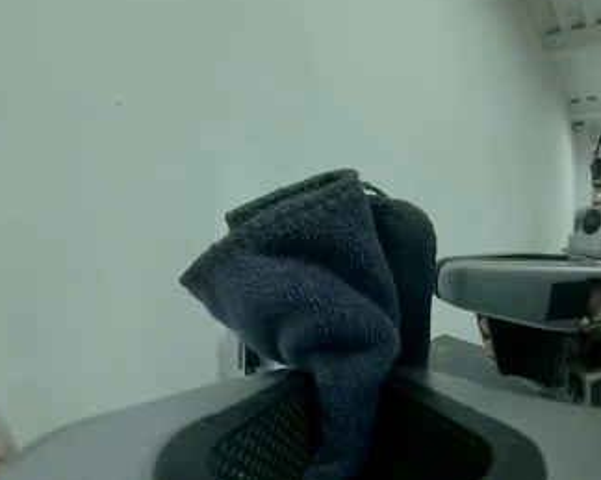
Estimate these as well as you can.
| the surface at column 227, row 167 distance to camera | 32.2 cm |
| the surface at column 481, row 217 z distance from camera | 75.6 cm |
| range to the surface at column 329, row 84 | 39.7 cm |
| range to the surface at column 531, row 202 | 117.4 cm |
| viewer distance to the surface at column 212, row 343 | 32.1 cm |
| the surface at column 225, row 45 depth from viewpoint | 30.2 cm |
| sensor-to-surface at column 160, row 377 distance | 28.6 cm |
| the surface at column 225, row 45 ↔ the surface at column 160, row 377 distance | 39.6 cm |
